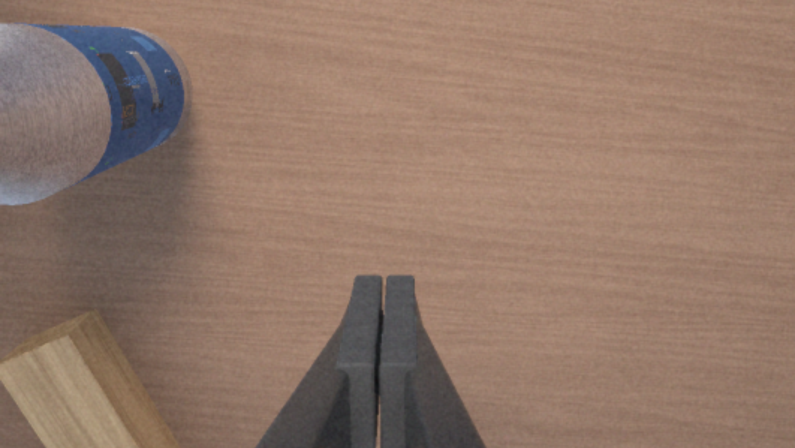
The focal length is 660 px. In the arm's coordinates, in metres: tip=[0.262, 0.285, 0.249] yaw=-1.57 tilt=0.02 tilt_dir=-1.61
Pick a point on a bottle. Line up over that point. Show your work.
Bottle: at (83, 104)
Spot straight below the gripper: (390, 159)
Gap right in the picture ≈ -0.105 m
Gap up in the picture ≈ 0.042 m
Picture right, in the arm's axes = (cos(yaw), sin(yaw)) = (cos(-1.57), sin(-1.57)) = (0.001, -1.000)
Picture up, in the arm's axes = (-sin(yaw), cos(yaw)) = (1.000, 0.001)
Move = gap right × picture right + gap up × picture up = -0.105 × (0.001, -1.000) + 0.042 × (1.000, 0.001) = (0.042, 0.105) m
New position = tip + move = (0.262, 0.285) + (0.042, 0.105) = (0.304, 0.390) m
Length of the move = √(0.042² + 0.105²) = 0.113 m
Lined up already (within 0.02 m)? 0.113 ≥ 0.02, so no
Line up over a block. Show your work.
Block: at (102, 430)
Spot straight below the gripper: (390, 159)
Gap right in the picture ≈ -0.155 m
Gap up in the picture ≈ -0.141 m
Picture right, in the arm's axes = (cos(yaw), sin(yaw)) = (cos(-1.57), sin(-1.57)) = (0.001, -1.000)
Picture up, in the arm's axes = (-sin(yaw), cos(yaw)) = (1.000, 0.001)
Move = gap right × picture right + gap up × picture up = -0.155 × (0.001, -1.000) + (-0.141) × (1.000, 0.001) = (-0.141, 0.155) m
New position = tip + move = (0.262, 0.285) + (-0.141, 0.155) = (0.121, 0.440) m
Length of the move = √((-0.141)² + 0.155²) = 0.210 m
Lined up already (within 0.02 m)? 0.210 ≥ 0.02, so no
